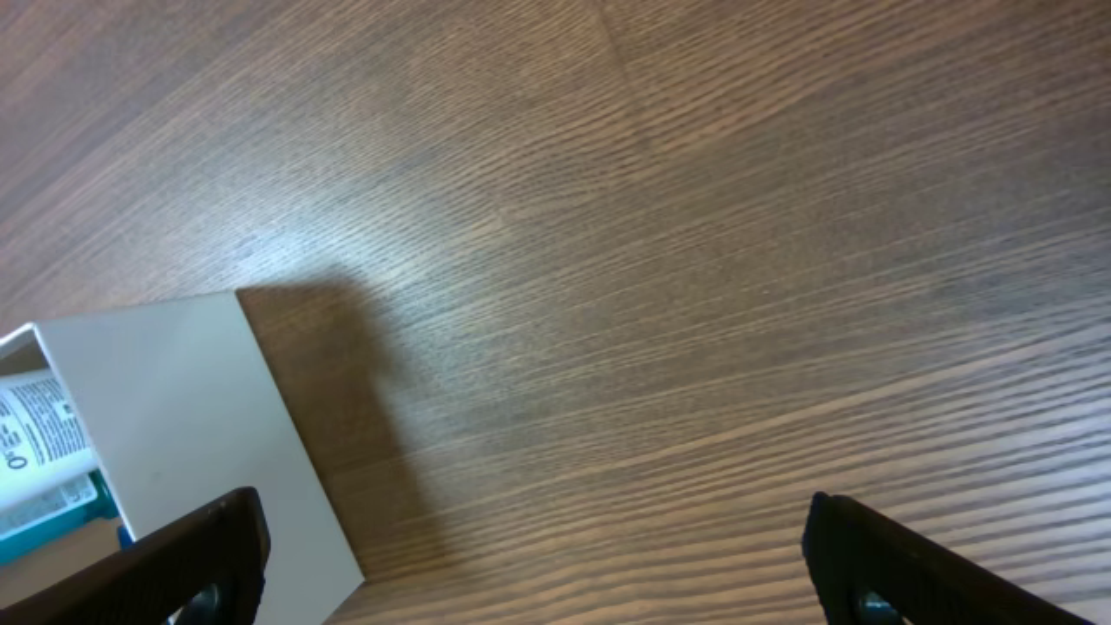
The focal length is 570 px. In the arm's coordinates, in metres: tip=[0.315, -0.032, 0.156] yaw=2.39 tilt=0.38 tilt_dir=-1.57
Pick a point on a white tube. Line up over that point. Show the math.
White tube: pixel (47, 457)
Spot straight below the gripper: (650, 333)
Error right in the image ~ -0.247 m
Error up in the image ~ -0.053 m
Image right, in the arm's axes = (cos(yaw), sin(yaw)) = (cos(2.39), sin(2.39)) = (-0.731, 0.683)
Image up, in the arm's axes = (-sin(yaw), cos(yaw)) = (-0.683, -0.731)
Move = error right * image right + error up * image up = -0.247 * (-0.731, 0.683) + (-0.053) * (-0.683, -0.731) = (0.217, -0.130) m
Target = tip + move = (0.315, -0.032) + (0.217, -0.130) = (0.532, -0.162) m
Distance to move = sqrt(0.217**2 + (-0.130)**2) = 0.253 m
Lined up already (within 0.02 m)? 0.253 >= 0.02, so no
